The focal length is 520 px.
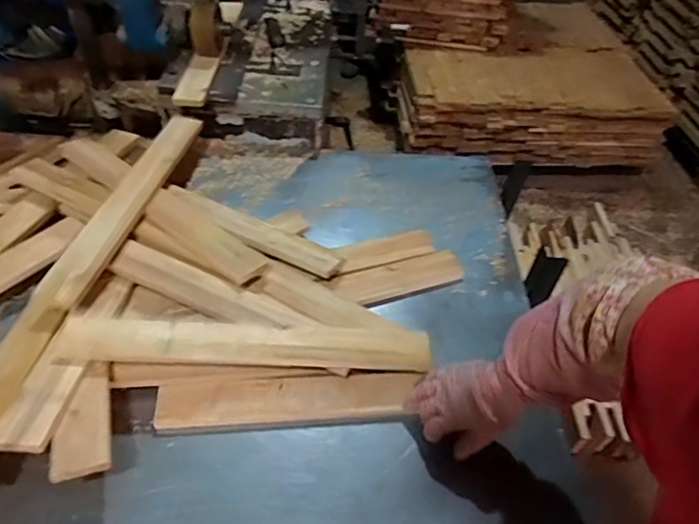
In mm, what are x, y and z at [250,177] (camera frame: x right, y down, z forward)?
(-197, -170, 1034)

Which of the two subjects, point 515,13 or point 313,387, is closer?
point 313,387

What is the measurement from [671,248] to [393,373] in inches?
59.51

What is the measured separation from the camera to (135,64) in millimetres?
1275

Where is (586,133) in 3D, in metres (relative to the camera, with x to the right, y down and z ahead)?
(0.792, -0.430, 1.724)

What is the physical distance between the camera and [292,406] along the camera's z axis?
2.315 ft

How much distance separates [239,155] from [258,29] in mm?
383

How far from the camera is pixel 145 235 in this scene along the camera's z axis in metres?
0.82

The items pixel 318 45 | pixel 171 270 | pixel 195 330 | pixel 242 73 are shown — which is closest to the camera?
pixel 195 330

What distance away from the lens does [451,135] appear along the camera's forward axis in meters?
1.79

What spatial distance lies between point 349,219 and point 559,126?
108.9 cm

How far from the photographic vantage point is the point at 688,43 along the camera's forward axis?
73.17 inches

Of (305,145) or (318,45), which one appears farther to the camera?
(318,45)

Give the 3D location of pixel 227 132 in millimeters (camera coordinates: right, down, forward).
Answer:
(-260, -276, 1100)

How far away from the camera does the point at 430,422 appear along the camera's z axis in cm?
65.7

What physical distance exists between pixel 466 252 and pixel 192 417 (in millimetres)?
525

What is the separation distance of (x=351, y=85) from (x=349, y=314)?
1791 mm

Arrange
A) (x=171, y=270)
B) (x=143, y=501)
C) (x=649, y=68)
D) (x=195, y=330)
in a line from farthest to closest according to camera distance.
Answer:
1. (x=649, y=68)
2. (x=171, y=270)
3. (x=195, y=330)
4. (x=143, y=501)

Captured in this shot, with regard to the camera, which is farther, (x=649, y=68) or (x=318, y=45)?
(x=649, y=68)

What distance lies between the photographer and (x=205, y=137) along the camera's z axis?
3.636 feet

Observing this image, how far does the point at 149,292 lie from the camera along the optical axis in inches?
30.54

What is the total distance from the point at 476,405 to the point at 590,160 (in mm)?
1480

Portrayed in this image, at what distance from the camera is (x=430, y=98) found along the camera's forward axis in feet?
5.66
